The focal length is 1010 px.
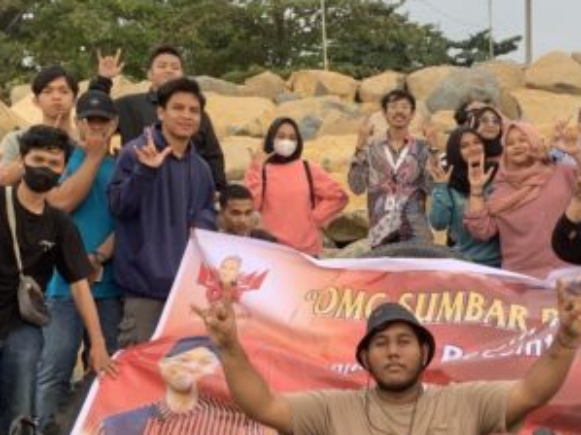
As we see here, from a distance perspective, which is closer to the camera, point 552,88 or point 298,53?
point 552,88

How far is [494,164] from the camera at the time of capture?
596cm

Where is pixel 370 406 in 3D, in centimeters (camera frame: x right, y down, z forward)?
(28, 67, 353)

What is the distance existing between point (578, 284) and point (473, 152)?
4.18ft

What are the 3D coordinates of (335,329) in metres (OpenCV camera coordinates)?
(0.19, 0.48, 4.30)

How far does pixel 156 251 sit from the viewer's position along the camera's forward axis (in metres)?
4.79

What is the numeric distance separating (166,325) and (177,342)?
0.12 m

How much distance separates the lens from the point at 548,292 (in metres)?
4.20

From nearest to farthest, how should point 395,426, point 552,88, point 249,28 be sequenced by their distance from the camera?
point 395,426, point 552,88, point 249,28

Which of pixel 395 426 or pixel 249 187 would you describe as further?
pixel 249 187

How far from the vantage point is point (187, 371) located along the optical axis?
4255 mm

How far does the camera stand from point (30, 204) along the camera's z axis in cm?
439

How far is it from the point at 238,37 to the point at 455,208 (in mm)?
20200

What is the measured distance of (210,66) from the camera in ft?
84.2

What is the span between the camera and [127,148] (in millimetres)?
4818

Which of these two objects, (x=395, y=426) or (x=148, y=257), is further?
(x=148, y=257)

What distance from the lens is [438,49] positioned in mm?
28590

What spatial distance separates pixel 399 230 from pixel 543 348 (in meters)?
2.08

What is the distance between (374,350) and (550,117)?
11.4 m

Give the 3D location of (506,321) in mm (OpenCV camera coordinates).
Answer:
(907, 437, 4161)

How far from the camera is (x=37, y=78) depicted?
5166 millimetres

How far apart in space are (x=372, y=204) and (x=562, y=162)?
146 cm

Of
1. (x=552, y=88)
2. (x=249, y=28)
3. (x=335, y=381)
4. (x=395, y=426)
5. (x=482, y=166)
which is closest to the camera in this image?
(x=395, y=426)
